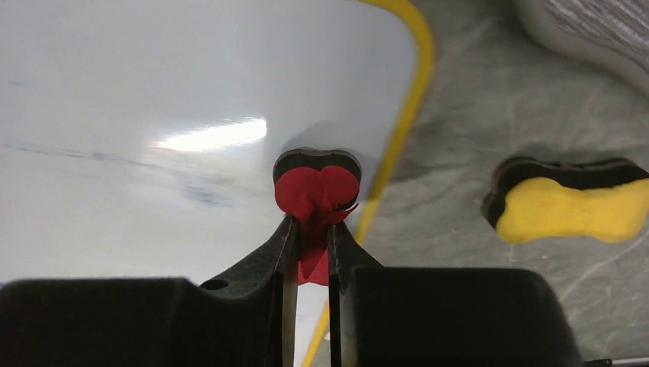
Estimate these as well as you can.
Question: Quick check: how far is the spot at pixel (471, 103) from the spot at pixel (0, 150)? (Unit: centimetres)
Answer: 20.1 centimetres.

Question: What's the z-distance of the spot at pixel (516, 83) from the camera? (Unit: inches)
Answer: 5.3 inches.

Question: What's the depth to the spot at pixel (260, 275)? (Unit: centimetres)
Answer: 8.1 centimetres.

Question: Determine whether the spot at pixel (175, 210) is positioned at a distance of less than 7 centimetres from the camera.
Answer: No.

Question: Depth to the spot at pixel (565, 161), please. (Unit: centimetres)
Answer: 15.7 centimetres.

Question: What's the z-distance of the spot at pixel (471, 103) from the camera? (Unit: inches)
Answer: 5.5 inches.

